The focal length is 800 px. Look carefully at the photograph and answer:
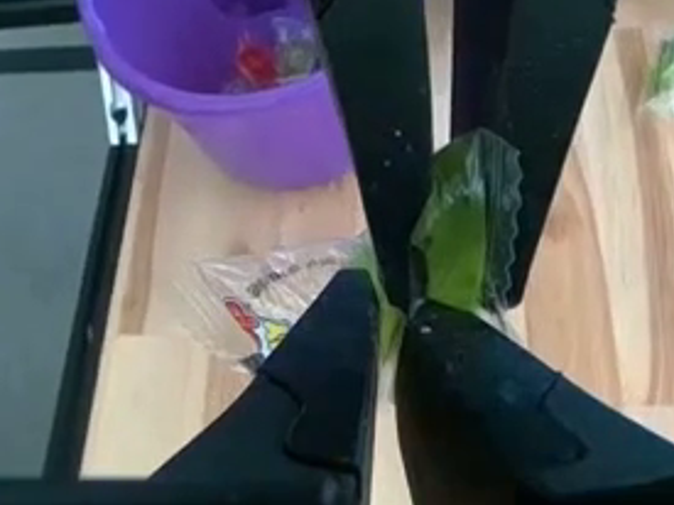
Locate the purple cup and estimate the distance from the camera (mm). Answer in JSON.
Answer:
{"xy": [236, 28], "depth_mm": 481}

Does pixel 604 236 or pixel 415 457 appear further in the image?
pixel 604 236

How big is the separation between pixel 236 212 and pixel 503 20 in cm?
39.8

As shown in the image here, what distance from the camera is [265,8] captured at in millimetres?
482

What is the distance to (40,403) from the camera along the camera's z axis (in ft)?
4.328

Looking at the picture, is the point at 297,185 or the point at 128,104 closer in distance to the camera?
the point at 297,185

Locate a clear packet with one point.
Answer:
[273,307]

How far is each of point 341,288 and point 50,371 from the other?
134.4 cm

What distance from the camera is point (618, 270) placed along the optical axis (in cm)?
42.4

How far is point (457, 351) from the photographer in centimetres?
8.3

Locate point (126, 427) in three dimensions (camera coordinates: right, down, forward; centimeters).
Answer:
(-11.1, 9.1, 42.5)

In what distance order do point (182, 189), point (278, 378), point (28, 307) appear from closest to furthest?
point (278, 378), point (182, 189), point (28, 307)

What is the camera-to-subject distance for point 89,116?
1588 millimetres

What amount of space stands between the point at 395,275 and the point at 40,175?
156.3 cm

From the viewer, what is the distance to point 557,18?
80 mm

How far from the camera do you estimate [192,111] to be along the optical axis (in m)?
0.344

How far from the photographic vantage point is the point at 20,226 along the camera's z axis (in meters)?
1.485

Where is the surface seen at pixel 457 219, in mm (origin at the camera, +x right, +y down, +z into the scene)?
(13, -4, 87)

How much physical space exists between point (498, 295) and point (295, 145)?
31.5cm
